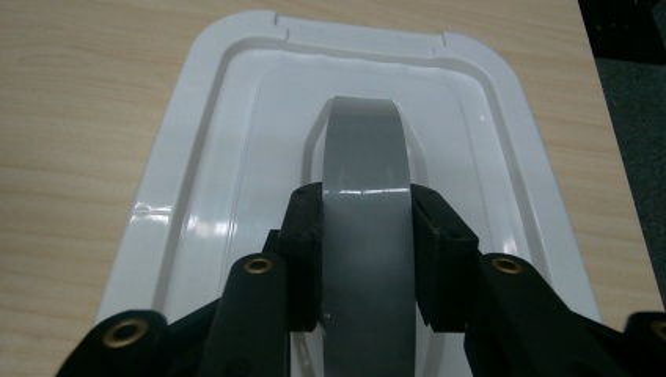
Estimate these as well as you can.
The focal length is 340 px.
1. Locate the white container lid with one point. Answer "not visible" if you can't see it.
[203, 181]
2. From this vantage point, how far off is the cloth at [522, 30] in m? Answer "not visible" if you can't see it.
not visible
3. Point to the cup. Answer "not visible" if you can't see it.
not visible
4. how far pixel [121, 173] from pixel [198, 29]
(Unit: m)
About 0.098 m
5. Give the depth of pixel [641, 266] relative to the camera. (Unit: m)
About 0.150 m
